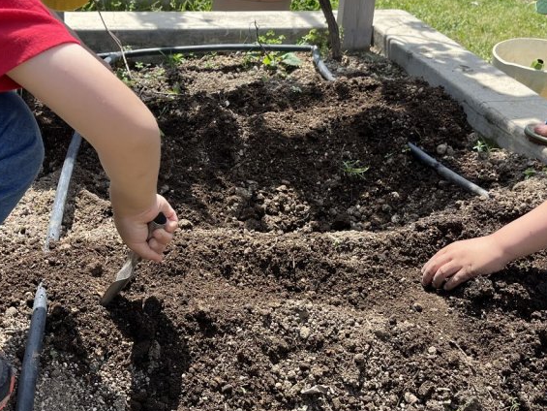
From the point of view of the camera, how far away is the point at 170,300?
1986 mm

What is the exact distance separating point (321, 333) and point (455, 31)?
11.5 feet

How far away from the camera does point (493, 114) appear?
9.80 feet

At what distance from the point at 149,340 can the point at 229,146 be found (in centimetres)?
117

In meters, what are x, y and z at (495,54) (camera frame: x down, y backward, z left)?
(-0.72, -3.72, -1.05)

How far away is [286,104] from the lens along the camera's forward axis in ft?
10.4

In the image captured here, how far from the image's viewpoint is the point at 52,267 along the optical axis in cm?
208

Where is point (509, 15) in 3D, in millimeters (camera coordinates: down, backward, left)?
(-1295, -5326, -1608)

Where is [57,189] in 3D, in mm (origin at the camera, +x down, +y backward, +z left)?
(-52, -2518, 716)

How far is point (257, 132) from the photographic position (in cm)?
297

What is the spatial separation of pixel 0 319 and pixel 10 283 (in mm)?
131

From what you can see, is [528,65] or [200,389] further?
[528,65]

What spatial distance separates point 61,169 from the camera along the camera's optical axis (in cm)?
270

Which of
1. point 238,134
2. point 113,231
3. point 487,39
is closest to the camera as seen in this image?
point 113,231

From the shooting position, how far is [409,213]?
8.90 ft

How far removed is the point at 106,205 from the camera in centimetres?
254

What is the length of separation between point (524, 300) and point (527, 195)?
563mm

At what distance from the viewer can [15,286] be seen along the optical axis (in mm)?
2011

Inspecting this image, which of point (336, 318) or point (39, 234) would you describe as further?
point (39, 234)

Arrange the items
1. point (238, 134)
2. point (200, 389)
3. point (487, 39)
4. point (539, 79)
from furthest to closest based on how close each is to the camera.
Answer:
point (487, 39)
point (539, 79)
point (238, 134)
point (200, 389)

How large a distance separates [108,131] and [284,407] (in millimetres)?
872

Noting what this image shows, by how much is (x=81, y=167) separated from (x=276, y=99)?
884mm

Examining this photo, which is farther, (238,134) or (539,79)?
(539,79)
